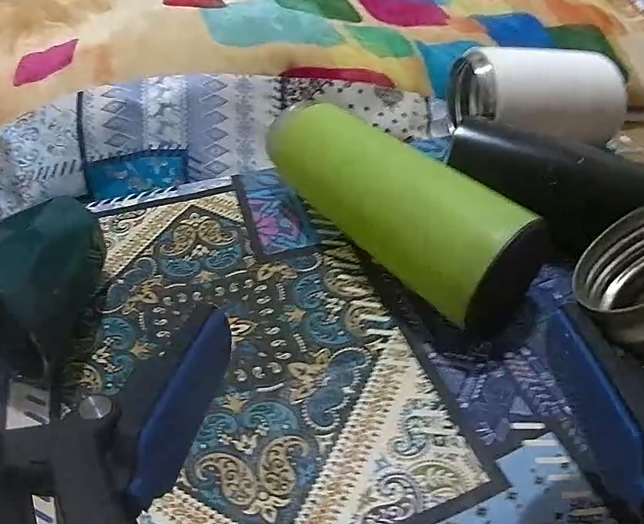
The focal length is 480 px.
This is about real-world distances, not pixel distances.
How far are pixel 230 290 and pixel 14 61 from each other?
49.8cm

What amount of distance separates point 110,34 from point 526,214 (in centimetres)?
51.6

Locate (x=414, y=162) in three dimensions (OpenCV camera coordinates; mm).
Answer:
(47, -50, 235)

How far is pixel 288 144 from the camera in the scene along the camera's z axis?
0.278 meters

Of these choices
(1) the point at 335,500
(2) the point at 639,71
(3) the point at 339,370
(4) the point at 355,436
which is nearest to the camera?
(1) the point at 335,500

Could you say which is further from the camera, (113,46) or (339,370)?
(113,46)

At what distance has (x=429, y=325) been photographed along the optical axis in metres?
0.234

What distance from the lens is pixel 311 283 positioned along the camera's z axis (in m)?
0.258

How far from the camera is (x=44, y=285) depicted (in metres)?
0.189

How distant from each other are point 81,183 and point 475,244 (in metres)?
0.398

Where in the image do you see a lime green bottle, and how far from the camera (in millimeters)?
(405, 220), 218 millimeters

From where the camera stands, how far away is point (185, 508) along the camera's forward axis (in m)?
0.169

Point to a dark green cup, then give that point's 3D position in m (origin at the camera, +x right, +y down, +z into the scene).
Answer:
(18, 282), at (-0.132, 0.014, 0.176)

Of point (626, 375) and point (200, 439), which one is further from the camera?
point (200, 439)

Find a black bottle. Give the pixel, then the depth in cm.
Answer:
(575, 181), 23.3 cm

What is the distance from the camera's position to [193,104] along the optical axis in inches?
17.91

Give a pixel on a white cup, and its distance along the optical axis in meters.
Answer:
(544, 96), 0.293 meters

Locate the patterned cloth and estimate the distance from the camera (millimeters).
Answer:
(312, 382), 213 millimeters

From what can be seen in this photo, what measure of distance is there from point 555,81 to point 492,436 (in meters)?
0.250

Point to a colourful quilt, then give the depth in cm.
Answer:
(312, 18), 57.6 cm

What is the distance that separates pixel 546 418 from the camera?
0.191 m

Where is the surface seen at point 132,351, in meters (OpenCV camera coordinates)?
(-0.096, 0.047, 0.224)

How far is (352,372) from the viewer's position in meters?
0.217
